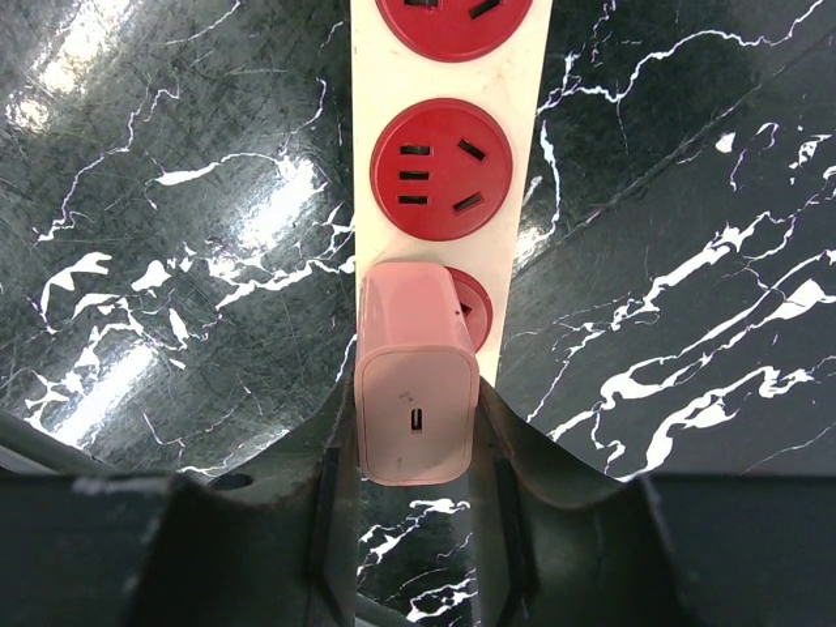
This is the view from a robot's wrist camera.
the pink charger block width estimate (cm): 2.8
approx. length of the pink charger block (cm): 5.8
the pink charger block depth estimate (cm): 11.5
